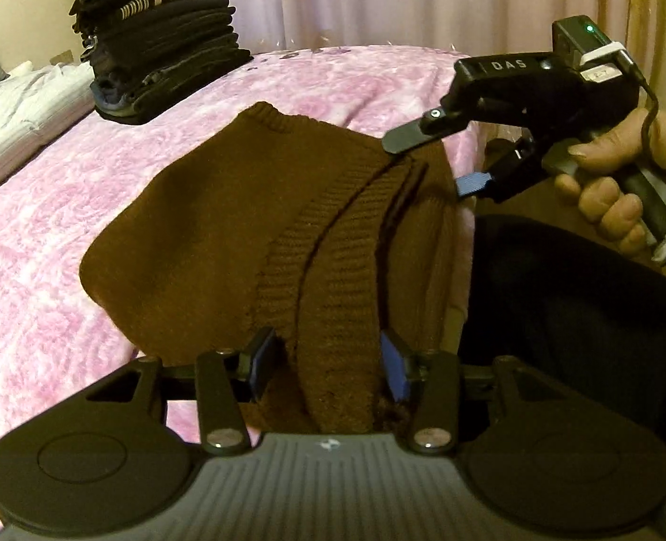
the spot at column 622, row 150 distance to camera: 18cm
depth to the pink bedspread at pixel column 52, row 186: 46cm
